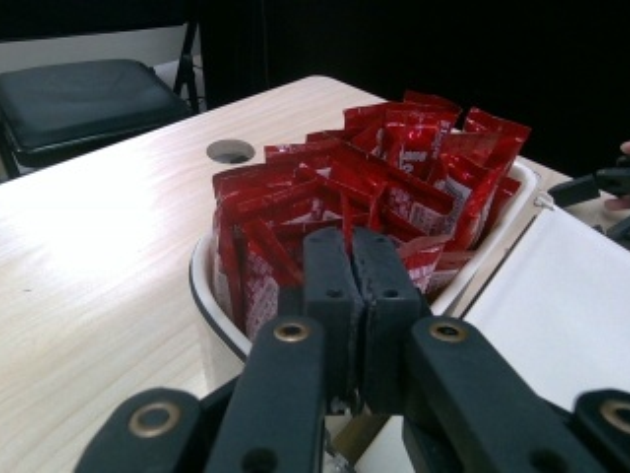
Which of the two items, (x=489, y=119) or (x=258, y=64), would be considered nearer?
(x=489, y=119)

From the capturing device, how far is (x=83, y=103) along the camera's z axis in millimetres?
916

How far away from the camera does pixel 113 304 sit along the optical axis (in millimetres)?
275

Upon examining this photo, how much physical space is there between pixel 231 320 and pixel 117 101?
0.982 metres

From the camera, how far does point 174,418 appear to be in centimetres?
5.5

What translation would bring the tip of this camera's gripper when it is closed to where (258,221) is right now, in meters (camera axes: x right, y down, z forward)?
(-0.022, -0.011, 0.008)

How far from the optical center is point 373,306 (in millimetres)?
79

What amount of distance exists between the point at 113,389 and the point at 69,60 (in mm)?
1383

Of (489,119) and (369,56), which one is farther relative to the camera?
(369,56)

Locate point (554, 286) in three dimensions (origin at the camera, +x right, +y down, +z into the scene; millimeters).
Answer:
(94, 20, 171)

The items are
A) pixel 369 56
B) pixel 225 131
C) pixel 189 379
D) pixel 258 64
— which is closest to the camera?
pixel 189 379

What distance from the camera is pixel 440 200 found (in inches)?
6.04

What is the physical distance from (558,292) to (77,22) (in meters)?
0.891

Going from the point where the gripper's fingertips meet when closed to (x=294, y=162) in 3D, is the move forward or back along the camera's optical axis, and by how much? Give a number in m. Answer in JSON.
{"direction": "forward", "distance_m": 0.026}

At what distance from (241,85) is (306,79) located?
971mm

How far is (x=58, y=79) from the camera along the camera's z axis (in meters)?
0.982

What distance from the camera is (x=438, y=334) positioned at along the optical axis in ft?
0.237

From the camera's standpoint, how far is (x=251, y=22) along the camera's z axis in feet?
4.405

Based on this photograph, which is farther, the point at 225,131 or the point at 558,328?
the point at 225,131

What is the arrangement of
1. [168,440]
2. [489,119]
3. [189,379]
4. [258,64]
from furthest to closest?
[258,64], [189,379], [489,119], [168,440]

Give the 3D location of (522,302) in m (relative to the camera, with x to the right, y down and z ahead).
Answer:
(0.077, 0.024, 0.160)

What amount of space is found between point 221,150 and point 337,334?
38.3cm

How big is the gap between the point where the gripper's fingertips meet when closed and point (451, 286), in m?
0.044

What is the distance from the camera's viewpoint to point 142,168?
39.2 centimetres

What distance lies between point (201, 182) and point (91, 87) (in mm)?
777

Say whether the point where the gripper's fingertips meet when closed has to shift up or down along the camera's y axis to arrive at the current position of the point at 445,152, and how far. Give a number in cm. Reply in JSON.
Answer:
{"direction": "up", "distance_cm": 4.0}

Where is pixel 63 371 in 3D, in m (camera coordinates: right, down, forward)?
(-0.143, 0.077, 0.236)
